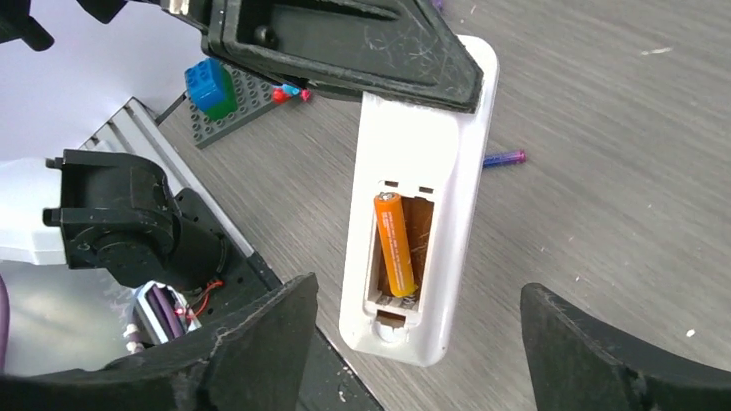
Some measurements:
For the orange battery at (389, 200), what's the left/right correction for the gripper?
left 1 centimeter
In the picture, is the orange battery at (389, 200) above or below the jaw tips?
above
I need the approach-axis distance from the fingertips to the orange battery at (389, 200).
approximately 3 centimeters
